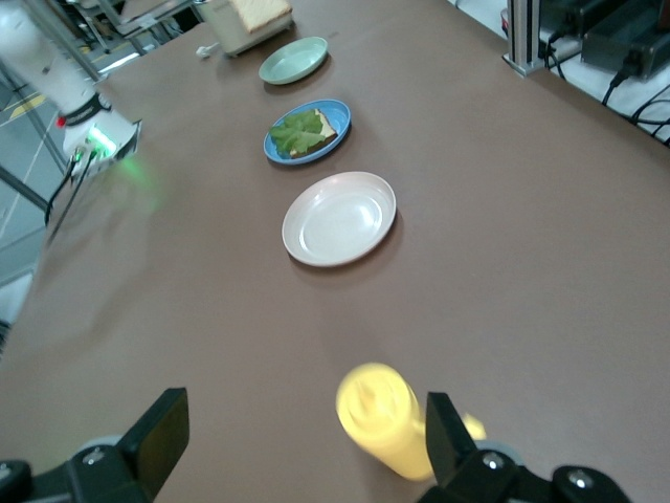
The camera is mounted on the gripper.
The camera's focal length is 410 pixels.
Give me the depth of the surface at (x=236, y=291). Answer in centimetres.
68.1 centimetres
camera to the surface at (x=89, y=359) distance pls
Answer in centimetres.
70.8 centimetres
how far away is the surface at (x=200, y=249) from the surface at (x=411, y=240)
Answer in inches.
16.2 inches
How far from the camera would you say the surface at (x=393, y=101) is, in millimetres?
849 millimetres
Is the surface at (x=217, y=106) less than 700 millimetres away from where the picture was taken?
no
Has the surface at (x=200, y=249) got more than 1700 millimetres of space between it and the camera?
no
